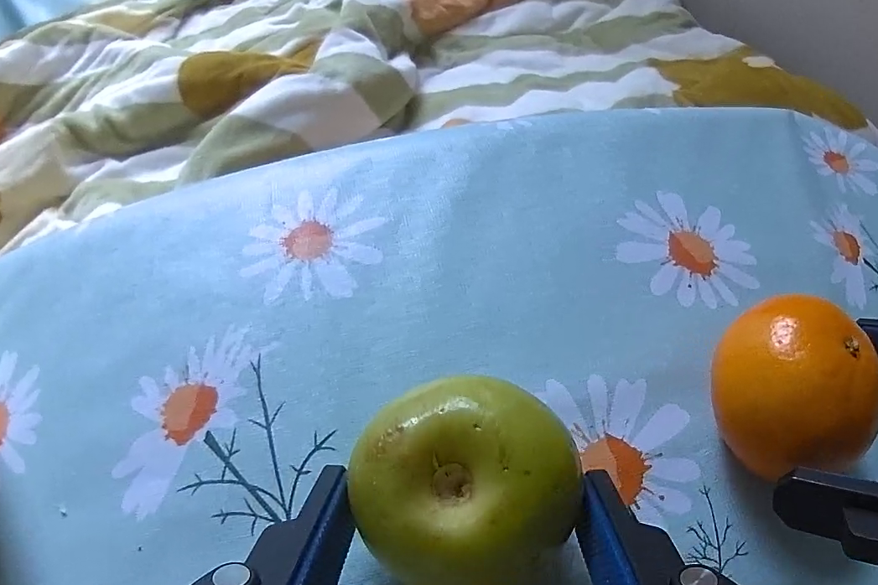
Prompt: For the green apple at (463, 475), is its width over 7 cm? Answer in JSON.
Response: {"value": false}

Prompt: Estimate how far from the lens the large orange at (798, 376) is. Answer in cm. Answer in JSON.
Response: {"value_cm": 11.5}

